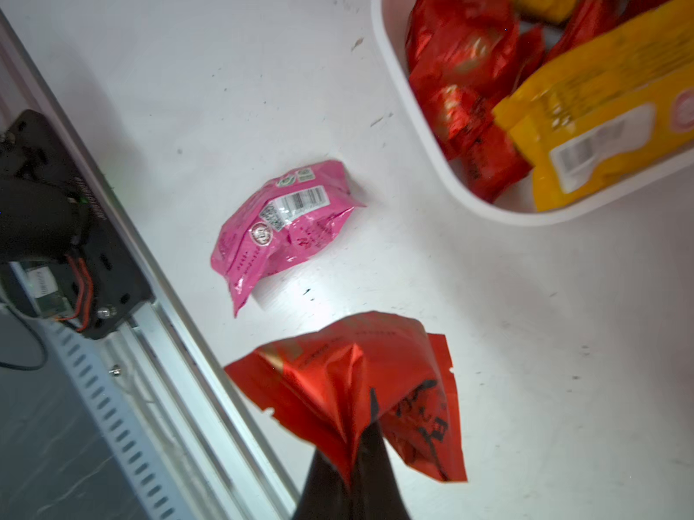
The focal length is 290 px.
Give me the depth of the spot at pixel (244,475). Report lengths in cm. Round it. around 24 cm
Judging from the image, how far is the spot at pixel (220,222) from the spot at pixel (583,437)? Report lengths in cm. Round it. around 31 cm
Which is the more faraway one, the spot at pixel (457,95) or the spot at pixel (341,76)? the spot at pixel (341,76)
